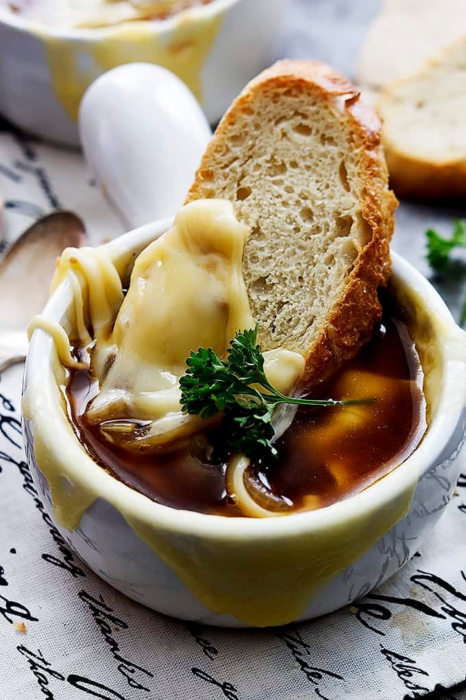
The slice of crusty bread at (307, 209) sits 398 mm from the camera.
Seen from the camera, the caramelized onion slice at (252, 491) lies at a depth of 348 mm.
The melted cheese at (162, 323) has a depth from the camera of 371 mm.
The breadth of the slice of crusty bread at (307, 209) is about 58 mm.
